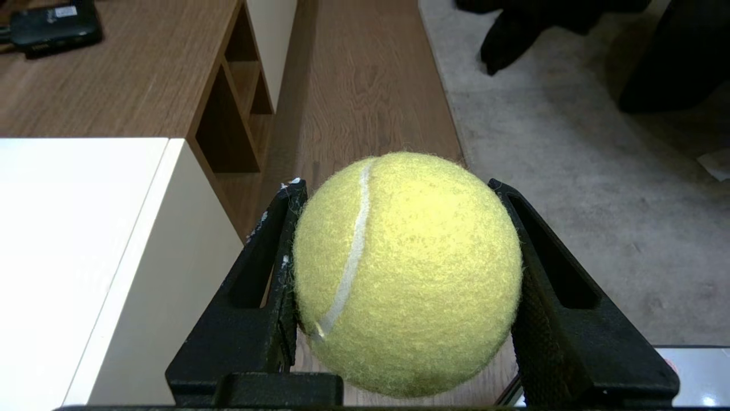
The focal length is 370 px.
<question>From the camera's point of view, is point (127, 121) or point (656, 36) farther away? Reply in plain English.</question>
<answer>Between point (656, 36) and point (127, 121), the object deeper in the scene is point (656, 36).</answer>
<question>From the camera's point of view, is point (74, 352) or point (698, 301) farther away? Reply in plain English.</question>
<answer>Between point (698, 301) and point (74, 352), the object deeper in the scene is point (698, 301).</answer>
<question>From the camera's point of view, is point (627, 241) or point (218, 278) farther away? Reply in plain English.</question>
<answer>Between point (218, 278) and point (627, 241), the object deeper in the scene is point (627, 241).</answer>
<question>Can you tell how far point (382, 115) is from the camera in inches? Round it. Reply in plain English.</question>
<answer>In this image, the depth of point (382, 115) is roughly 41 inches.</answer>
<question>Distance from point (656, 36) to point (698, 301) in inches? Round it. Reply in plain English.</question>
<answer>As the crow flies, point (698, 301) to point (656, 36) is 23 inches.</answer>
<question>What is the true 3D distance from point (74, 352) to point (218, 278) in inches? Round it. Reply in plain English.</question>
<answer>The estimated distance from point (218, 278) to point (74, 352) is 9 inches.</answer>
